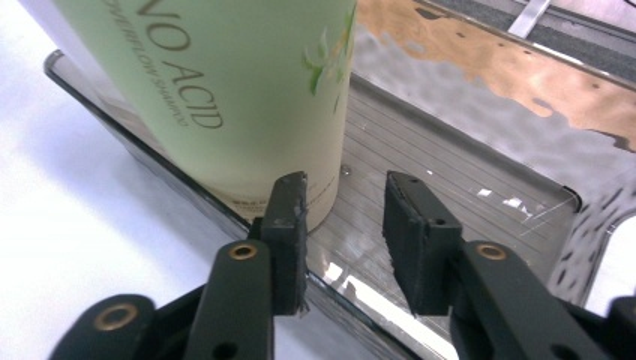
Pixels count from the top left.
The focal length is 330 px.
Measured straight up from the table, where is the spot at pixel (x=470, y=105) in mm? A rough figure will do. 25 mm
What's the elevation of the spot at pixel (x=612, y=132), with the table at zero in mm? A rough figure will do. 49 mm
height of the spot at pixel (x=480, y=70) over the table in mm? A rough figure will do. 50 mm
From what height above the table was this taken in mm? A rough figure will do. 185 mm
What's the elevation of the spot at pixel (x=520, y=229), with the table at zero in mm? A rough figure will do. 0 mm
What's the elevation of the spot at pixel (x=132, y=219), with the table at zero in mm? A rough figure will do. 0 mm
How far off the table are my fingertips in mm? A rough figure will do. 82 mm
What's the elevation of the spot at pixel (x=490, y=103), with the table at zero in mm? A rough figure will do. 33 mm
